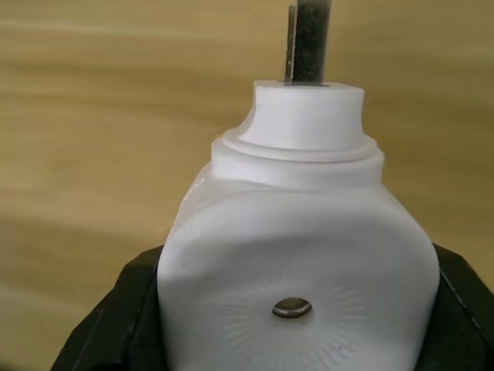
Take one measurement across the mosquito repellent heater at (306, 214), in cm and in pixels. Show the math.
Physical span ≈ 5.4 cm
Edges: (195, 178), (436, 258)
Span in pixels = √((436 − 195)² + (258 − 178)²) = 254 px
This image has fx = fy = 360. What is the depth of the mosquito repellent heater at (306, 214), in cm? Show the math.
Depth = focal length × physical span / span in pixels = 360 × 5.4 / 254 = 7.7 cm
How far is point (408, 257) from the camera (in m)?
0.067
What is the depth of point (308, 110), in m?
0.064
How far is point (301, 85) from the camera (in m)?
0.067
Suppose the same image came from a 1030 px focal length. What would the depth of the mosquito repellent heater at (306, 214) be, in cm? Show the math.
Depth = focal length × physical span / span in pixels = 1030 × 5.4 / 254 = 21.9 cm
